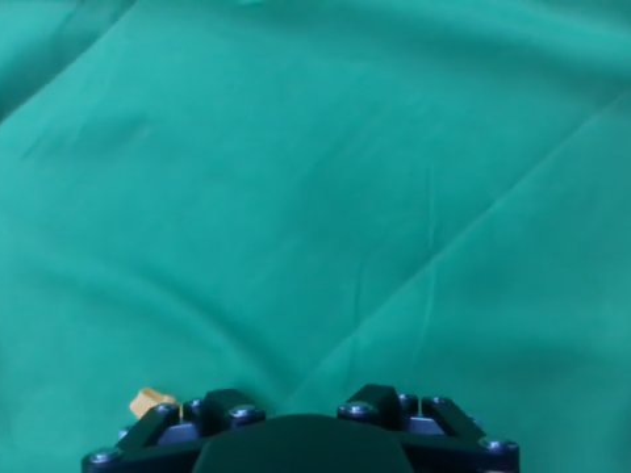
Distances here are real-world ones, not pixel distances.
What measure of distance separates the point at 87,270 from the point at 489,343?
0.185 metres

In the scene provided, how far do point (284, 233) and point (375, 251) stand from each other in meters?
0.043

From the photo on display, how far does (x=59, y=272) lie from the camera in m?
0.268

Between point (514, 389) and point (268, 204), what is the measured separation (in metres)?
0.140

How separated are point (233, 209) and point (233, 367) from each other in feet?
0.234

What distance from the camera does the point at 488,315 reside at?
272 mm

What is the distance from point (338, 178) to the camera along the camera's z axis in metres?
0.273

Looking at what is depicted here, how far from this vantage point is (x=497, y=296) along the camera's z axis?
0.895ft

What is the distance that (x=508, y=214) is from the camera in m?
0.275

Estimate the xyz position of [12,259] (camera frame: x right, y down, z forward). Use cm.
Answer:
(-13.6, 1.0, 26.7)

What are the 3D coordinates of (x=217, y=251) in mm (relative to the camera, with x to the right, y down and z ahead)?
(-45, 7, 270)

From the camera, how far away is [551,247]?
0.275 meters

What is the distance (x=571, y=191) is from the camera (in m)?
0.276

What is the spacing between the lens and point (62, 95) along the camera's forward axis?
27.1 cm

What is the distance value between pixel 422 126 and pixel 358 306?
88 mm

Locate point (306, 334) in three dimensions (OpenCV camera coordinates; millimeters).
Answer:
(-4, 45, 270)

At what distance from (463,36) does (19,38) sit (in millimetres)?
204

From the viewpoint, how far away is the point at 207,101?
0.273 m
